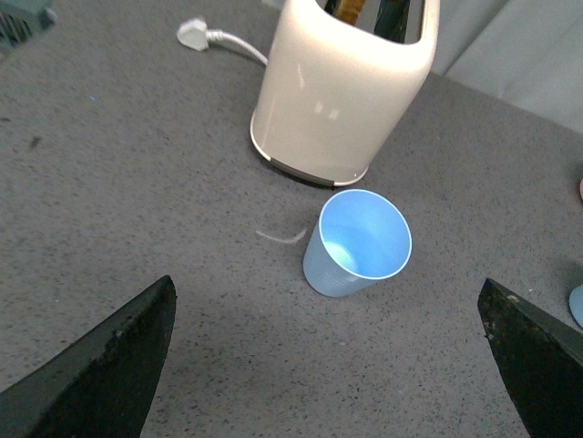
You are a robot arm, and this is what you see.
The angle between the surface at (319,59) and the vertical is 8°.
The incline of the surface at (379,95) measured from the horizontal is 86°.
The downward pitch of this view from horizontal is 56°.
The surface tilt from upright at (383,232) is 7°.
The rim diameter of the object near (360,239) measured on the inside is 2.8 inches.
